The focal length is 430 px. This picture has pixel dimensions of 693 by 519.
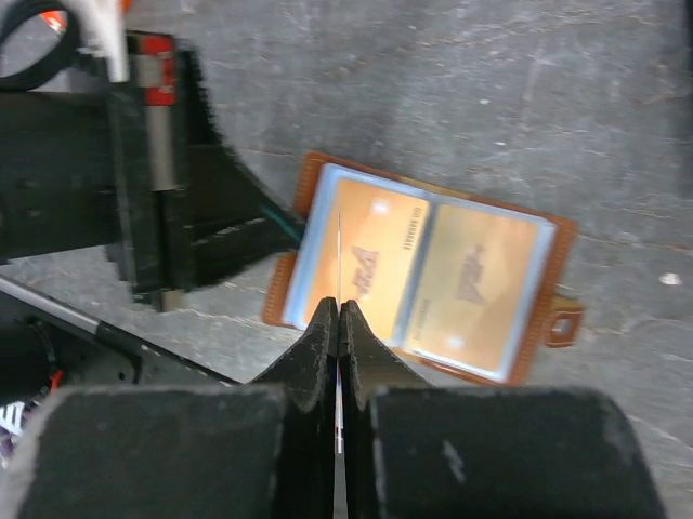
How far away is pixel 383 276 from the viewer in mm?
248

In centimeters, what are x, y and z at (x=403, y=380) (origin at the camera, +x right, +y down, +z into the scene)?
(1.1, 2.3, 8.1)

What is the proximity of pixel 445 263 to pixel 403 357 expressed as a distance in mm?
63

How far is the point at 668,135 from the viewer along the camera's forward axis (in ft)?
0.706

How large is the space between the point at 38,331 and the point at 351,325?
32.6cm

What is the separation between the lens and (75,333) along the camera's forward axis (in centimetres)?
33.2

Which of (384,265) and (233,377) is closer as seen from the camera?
(384,265)

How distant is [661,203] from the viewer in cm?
21.7

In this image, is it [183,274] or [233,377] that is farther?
[233,377]

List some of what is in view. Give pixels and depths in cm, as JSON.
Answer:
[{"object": "thin credit card", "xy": [341, 254], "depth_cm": 24.9}]

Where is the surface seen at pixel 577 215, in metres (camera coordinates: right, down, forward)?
(0.127, -0.025, 0.229)

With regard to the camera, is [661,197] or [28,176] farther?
[661,197]

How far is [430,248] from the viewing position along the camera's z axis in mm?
243

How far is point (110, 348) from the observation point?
32.3cm

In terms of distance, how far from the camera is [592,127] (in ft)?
0.739

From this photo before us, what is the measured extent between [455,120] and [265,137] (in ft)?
0.403

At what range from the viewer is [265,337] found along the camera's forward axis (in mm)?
290

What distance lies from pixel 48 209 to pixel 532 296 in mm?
224
